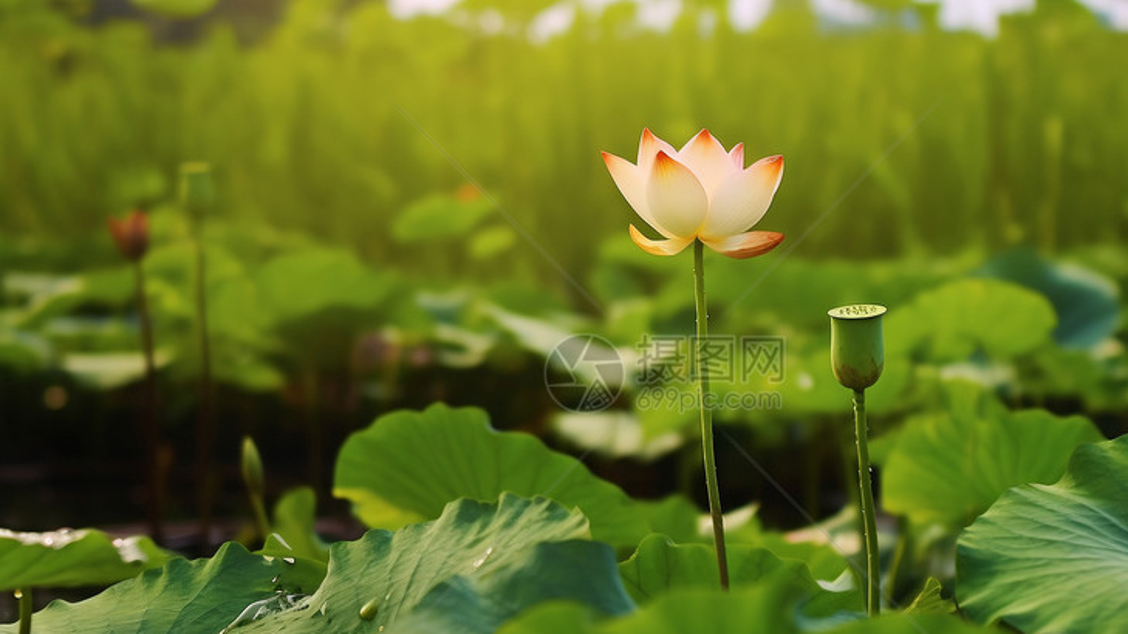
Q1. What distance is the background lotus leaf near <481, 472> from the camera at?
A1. Roughly 1.82 metres

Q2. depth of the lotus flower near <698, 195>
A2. Roughly 1.53 metres

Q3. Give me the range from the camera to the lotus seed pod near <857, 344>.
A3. Roughly 1.47 metres

